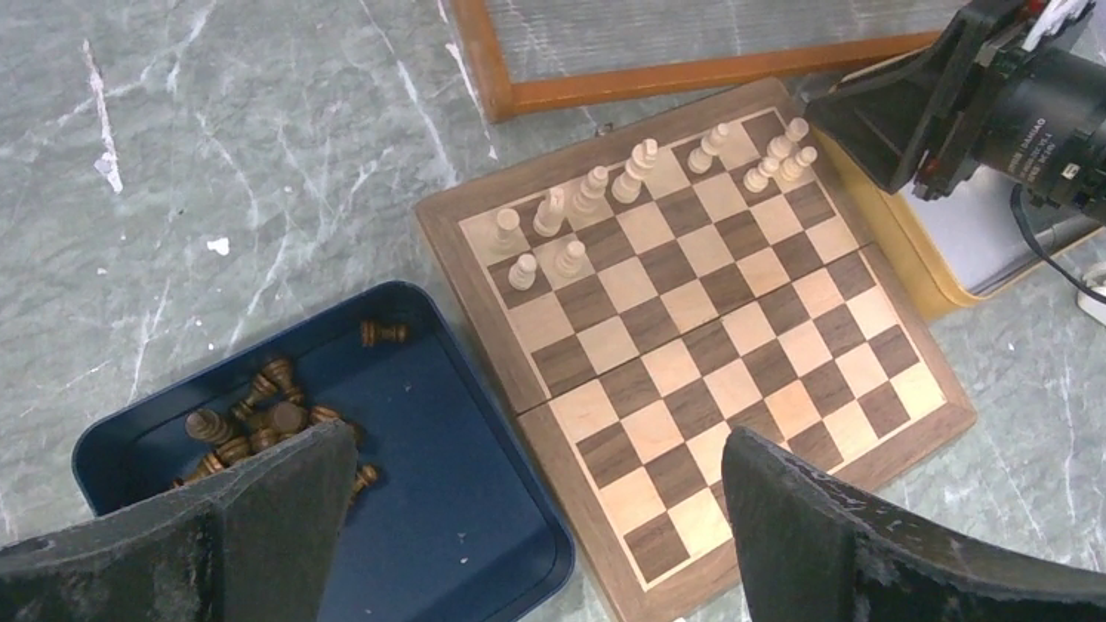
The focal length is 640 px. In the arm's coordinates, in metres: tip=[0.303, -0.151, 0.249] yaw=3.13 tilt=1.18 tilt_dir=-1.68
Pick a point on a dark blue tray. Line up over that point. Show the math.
Dark blue tray: at (452, 562)
Spot straight below the gripper: (462, 499)
Error right in the picture ≈ -0.004 m
Error up in the picture ≈ -0.035 m
Picture right, in the arm's axes = (cos(yaw), sin(yaw)) = (cos(3.13), sin(3.13)) = (-1.000, 0.012)
Picture up, in the arm's axes = (-sin(yaw), cos(yaw)) = (-0.012, -1.000)
Move = error right * picture right + error up * picture up = -0.004 * (-1.000, 0.012) + (-0.035) * (-0.012, -1.000) = (0.004, 0.035) m
Target = tip + move = (0.303, -0.151) + (0.004, 0.035) = (0.307, -0.116) m
Length of the move = sqrt(0.004^2 + 0.035^2) = 0.035 m
Lined up to begin with (within 0.02 m)? 0.035 >= 0.02, so no
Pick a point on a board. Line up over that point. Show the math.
Board: at (732, 322)
Spot straight below the gripper: (462, 499)
Error right in the picture ≈ 0.165 m
Error up in the picture ≈ 0.115 m
Picture right, in the arm's axes = (cos(yaw), sin(yaw)) = (cos(3.13), sin(3.13)) = (-1.000, 0.012)
Picture up, in the arm's axes = (-sin(yaw), cos(yaw)) = (-0.012, -1.000)
Move = error right * picture right + error up * picture up = 0.165 * (-1.000, 0.012) + 0.115 * (-0.012, -1.000) = (-0.166, -0.113) m
Target = tip + move = (0.303, -0.151) + (-0.166, -0.113) = (0.137, -0.264) m
Length of the move = sqrt((-0.166)^2 + (-0.113)^2) = 0.201 m
Lined up to begin with (within 0.02 m)? 0.201 >= 0.02, so no
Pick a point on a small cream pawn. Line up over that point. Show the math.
Small cream pawn: at (548, 218)
Spot straight below the gripper: (462, 499)
Error right in the picture ≈ 0.040 m
Error up in the picture ≈ 0.163 m
Picture right, in the arm's axes = (cos(yaw), sin(yaw)) = (cos(3.13), sin(3.13)) = (-1.000, 0.012)
Picture up, in the arm's axes = (-sin(yaw), cos(yaw)) = (-0.012, -1.000)
Move = error right * picture right + error up * picture up = 0.040 * (-1.000, 0.012) + 0.163 * (-0.012, -1.000) = (-0.042, -0.163) m
Target = tip + move = (0.303, -0.151) + (-0.042, -0.163) = (0.261, -0.314) m
Length of the move = sqrt((-0.042)^2 + (-0.163)^2) = 0.168 m
Lined up to begin with (within 0.02 m)? 0.168 >= 0.02, so no
